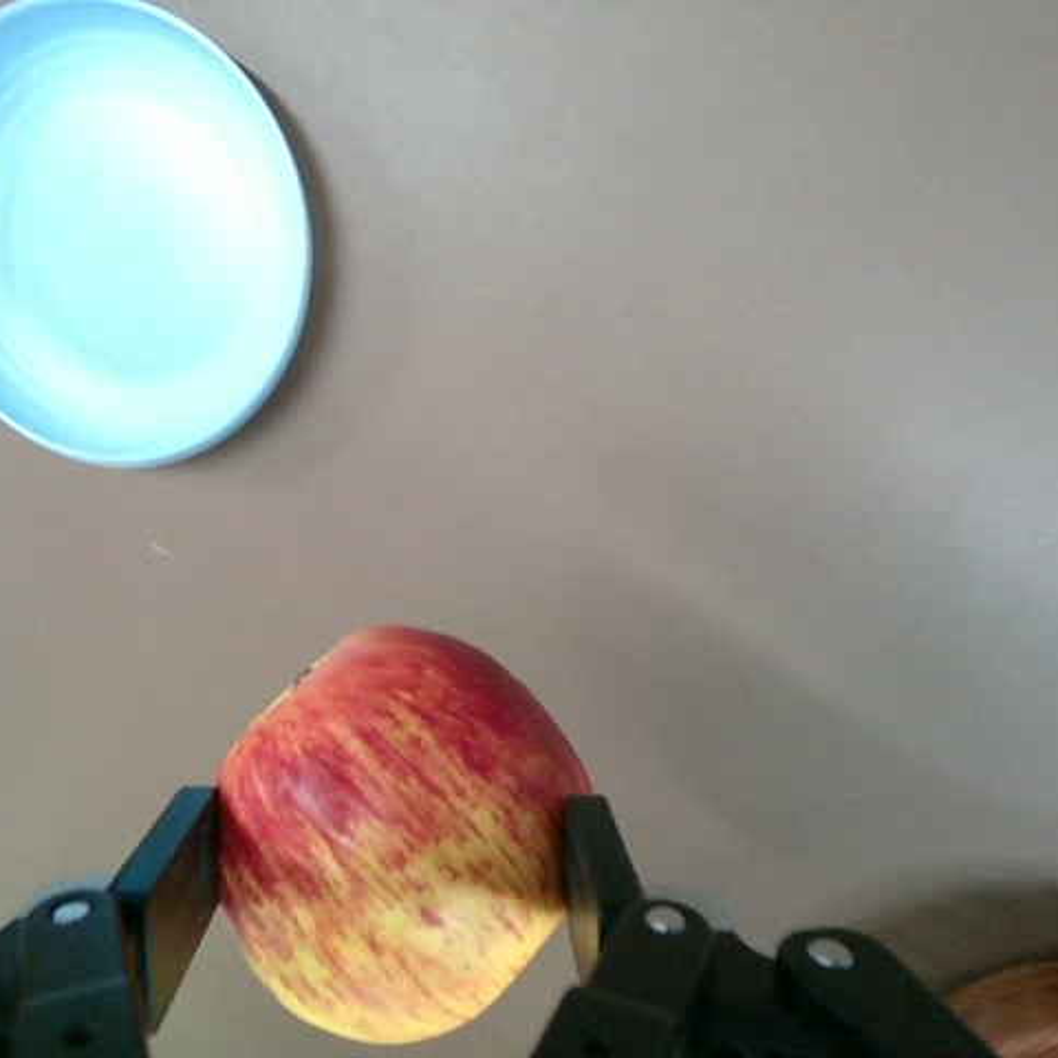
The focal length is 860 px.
**Question:** need distance the blue plate @ (104, 228) to the apple @ (397, 862)
**Answer:** It's about 35.9 cm.

**Question:** Determine whether the apple or the blue plate is closer to the camera.
**Answer:** The apple.

**Question:** How much jaw opening does the apple require?
**Answer:** Probably around 6.7 cm.

